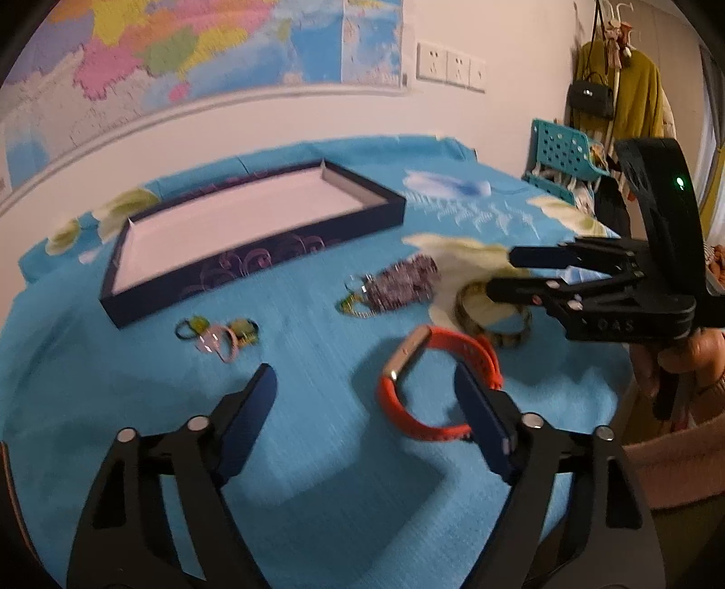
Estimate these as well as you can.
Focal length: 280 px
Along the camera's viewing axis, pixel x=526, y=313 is 7.5 inches out.
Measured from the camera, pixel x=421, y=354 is 6.3 inches away.
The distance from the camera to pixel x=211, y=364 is 5.9 inches.
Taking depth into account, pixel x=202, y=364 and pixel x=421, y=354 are 5.3 inches apart.
